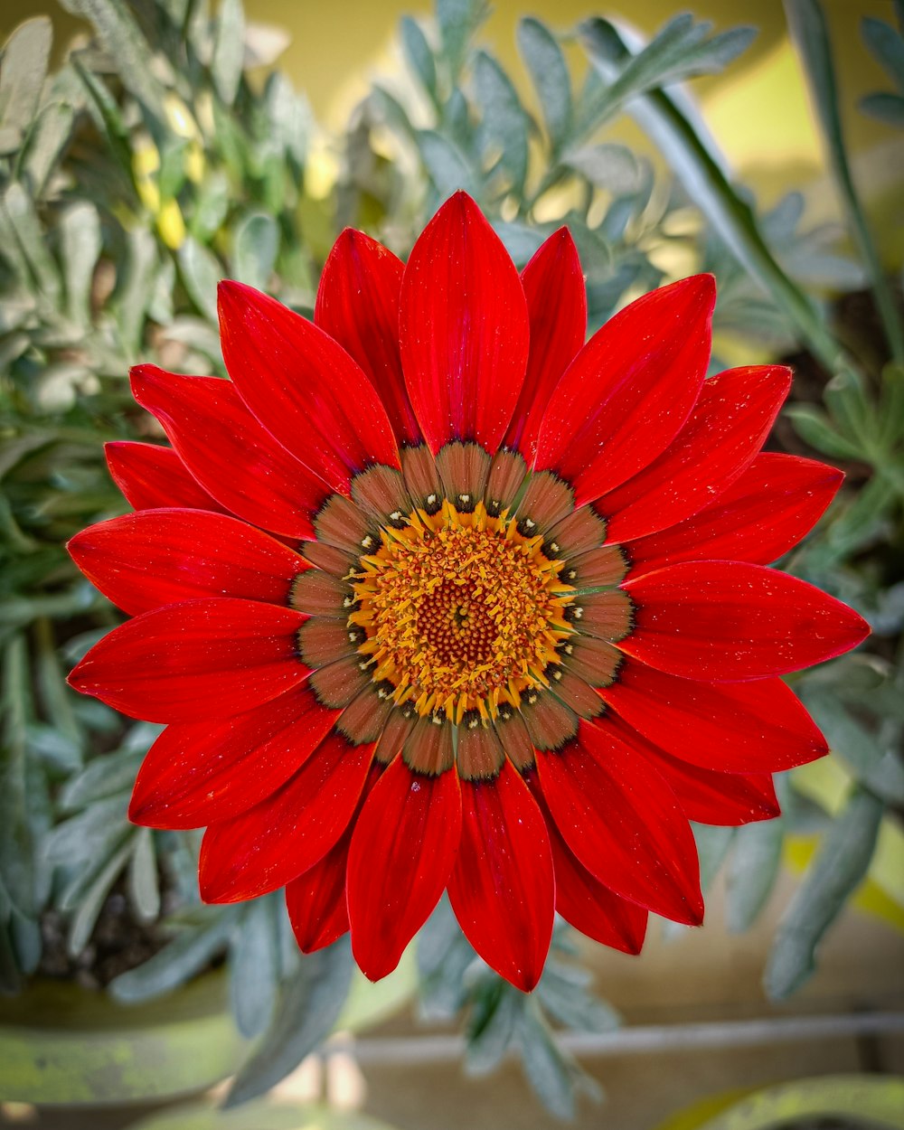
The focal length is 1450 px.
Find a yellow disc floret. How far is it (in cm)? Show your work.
Location: (459, 610)
Edge pixels: (355, 574), (559, 645)
Size in the image = sqrt((559 - 355)**2 + (645 - 574)**2) = 216 px
Physical size ~ 2.3 cm
Depth = focal length * physical size / size in the image = 1450 * 2.3 / 216 = 15.4 cm
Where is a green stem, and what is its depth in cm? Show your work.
Location: (729, 212)
Edge pixels: (597, 53), (858, 382)
Size in the image = sqrt((858 - 597)**2 + (382 - 53)**2) = 420 px
Physical size ~ 5.2 cm
Depth = focal length * physical size / size in the image = 1450 * 5.2 / 420 = 18.0 cm
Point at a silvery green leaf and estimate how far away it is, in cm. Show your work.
Location: (823, 893)
Edge pixels: (771, 994), (872, 795)
Size in the image = sqrt((872 - 771)**2 + (994 - 795)**2) = 223 px
Physical size ~ 2.9 cm
Depth = focal length * physical size / size in the image = 1450 * 2.9 / 223 = 18.9 cm
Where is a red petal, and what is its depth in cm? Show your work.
Location: (462, 328)
Edge pixels: (457, 193), (466, 438)
Size in the image = sqrt((466 - 457)**2 + (438 - 193)**2) = 245 px
Physical size ~ 2.3 cm
Depth = focal length * physical size / size in the image = 1450 * 2.3 / 245 = 13.6 cm
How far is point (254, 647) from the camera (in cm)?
14.6
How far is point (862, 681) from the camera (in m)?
0.176
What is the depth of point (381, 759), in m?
0.154
